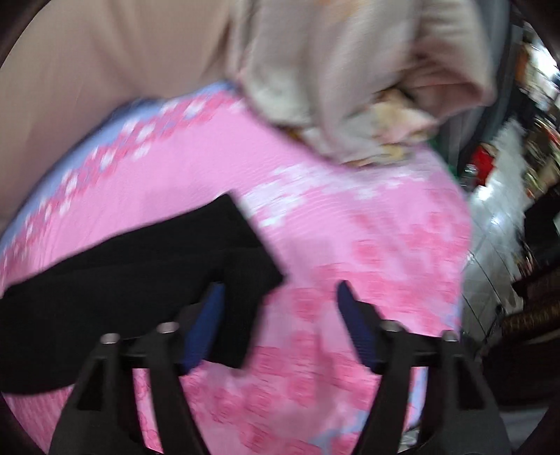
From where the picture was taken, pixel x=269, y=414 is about 13.4 centimeters away.
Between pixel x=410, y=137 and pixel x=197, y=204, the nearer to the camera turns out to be pixel x=197, y=204.
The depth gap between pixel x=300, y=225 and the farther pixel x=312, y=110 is 5.6 centimeters.
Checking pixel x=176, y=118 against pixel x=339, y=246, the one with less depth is pixel x=339, y=246.
